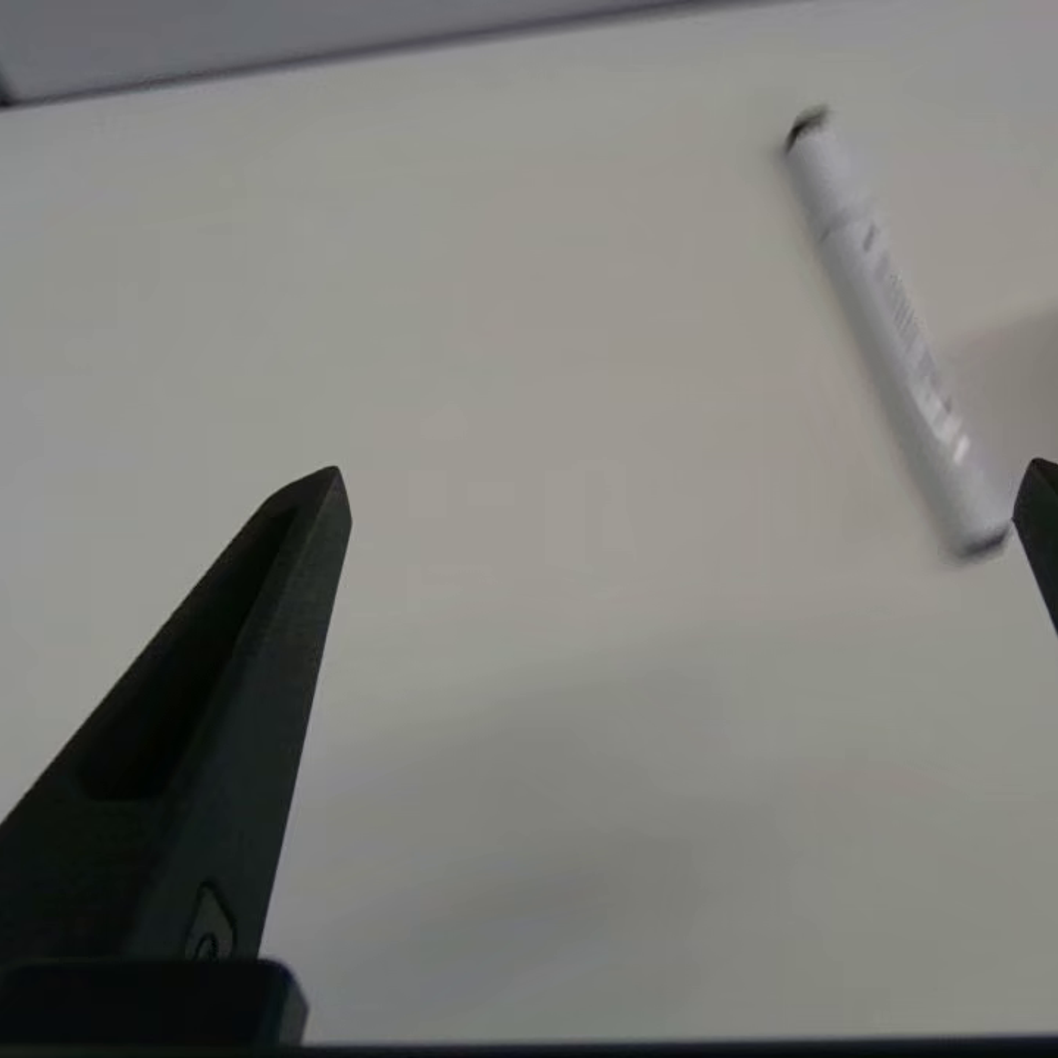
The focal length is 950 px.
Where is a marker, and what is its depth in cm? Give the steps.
Location: (847, 225)
Edges: (799, 117), (988, 549)
Span in pixels = √((988 - 799)² + (549 - 117)²) = 472 px
Physical span ≈ 16.2 cm
Distance = focal length × physical span / span in pixels = 950 × 16.2 / 472 = 32.6 cm
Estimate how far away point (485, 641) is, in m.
0.277
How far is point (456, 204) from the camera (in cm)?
30.0
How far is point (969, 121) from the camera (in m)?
0.346
